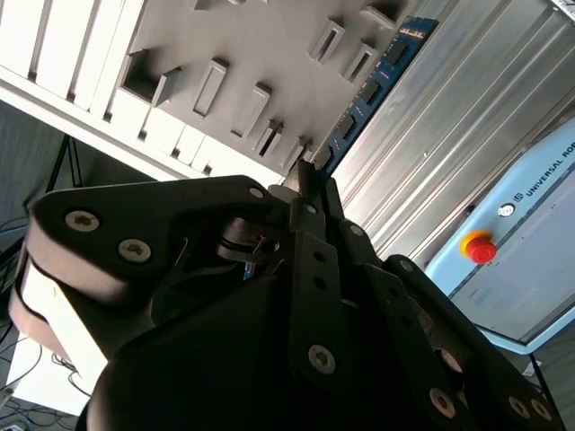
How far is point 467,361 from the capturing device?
96 millimetres

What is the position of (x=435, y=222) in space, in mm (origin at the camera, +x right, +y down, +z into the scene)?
(181, 12, 433)

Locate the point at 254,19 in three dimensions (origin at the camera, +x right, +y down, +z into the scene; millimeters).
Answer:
(-29, -177, 323)

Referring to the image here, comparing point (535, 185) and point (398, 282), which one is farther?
point (535, 185)

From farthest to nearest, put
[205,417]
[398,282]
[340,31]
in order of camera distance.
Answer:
[340,31] > [398,282] > [205,417]

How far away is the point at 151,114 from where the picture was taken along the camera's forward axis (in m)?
0.377

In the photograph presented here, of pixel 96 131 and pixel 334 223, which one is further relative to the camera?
pixel 96 131

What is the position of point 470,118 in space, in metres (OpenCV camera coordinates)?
(0.192, -0.099, 0.369)

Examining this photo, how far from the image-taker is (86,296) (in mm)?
72

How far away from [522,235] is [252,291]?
1.380 feet

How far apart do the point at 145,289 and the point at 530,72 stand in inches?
16.24

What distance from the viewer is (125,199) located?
3.43 inches

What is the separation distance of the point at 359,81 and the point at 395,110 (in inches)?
1.99

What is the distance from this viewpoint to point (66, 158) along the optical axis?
118.5cm

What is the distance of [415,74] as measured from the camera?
34.8 centimetres

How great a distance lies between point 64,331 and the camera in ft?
0.245

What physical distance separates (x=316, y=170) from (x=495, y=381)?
10.6 cm

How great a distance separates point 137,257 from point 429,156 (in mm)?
376

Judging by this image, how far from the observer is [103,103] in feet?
1.221

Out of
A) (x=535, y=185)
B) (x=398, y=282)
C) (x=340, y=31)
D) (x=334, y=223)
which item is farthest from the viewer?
(x=535, y=185)

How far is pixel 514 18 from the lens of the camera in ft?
1.056

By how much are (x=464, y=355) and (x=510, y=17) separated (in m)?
0.350

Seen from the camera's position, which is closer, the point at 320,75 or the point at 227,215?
the point at 227,215
